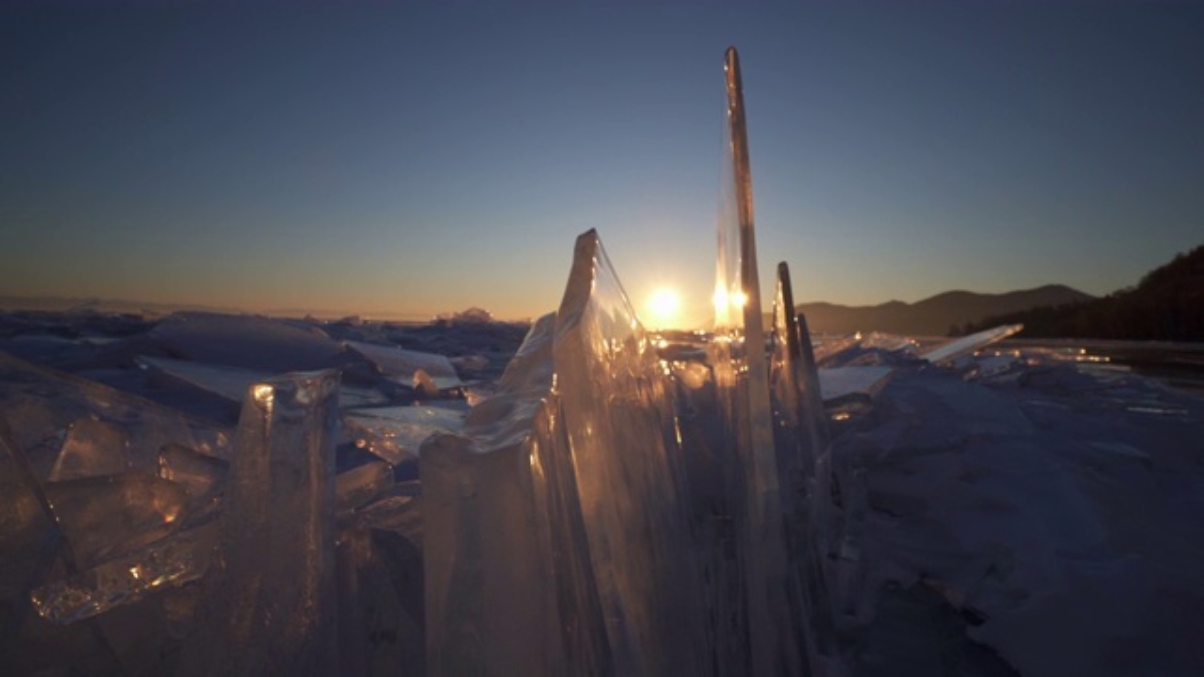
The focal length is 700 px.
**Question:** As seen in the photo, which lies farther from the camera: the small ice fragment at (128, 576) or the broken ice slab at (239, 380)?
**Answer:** the broken ice slab

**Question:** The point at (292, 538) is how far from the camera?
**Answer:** 84.1 centimetres

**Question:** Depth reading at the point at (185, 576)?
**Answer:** 88.8 centimetres

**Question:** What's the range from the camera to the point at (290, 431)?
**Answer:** 85.9 centimetres

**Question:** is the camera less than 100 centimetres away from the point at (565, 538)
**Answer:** yep

